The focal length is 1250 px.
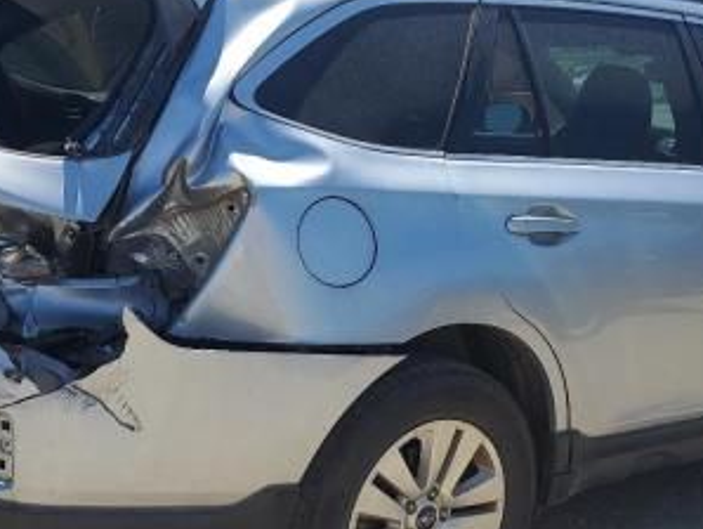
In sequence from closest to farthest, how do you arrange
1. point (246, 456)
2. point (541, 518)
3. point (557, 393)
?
point (246, 456), point (557, 393), point (541, 518)

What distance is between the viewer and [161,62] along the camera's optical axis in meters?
3.04

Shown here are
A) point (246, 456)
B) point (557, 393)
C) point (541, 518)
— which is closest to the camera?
point (246, 456)

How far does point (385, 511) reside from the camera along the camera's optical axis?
10.2 ft

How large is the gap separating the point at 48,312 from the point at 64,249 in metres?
0.18

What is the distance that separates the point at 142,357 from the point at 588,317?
4.37 ft

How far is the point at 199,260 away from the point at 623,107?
160cm

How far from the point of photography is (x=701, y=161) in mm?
3914

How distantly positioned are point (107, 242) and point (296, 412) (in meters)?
0.57

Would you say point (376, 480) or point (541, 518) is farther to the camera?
point (541, 518)

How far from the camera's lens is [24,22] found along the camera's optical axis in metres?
3.69

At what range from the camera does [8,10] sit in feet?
12.3

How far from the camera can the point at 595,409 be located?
11.6ft

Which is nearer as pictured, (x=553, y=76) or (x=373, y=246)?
(x=373, y=246)

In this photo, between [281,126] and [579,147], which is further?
[579,147]

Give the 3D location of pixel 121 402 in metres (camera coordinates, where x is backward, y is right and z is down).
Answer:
(-2.69, -0.49, 0.30)

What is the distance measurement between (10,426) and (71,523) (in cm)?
25

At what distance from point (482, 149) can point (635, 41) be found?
0.86 m

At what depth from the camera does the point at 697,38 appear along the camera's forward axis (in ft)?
13.4

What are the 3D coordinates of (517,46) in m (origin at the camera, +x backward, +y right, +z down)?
(-3.57, 0.48, -0.62)

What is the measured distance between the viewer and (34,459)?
8.81 feet

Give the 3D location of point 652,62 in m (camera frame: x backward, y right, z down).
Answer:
(-3.94, 0.95, -0.64)

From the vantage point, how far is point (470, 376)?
3.19 meters
